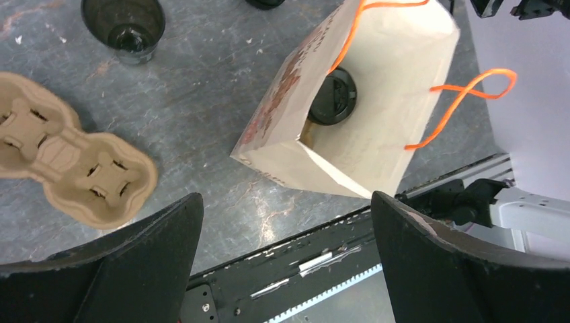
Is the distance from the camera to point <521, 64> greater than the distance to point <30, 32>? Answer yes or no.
Yes.
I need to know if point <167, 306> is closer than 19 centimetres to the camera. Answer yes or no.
Yes.
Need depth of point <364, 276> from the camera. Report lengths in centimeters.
Approximately 57.6 centimetres.
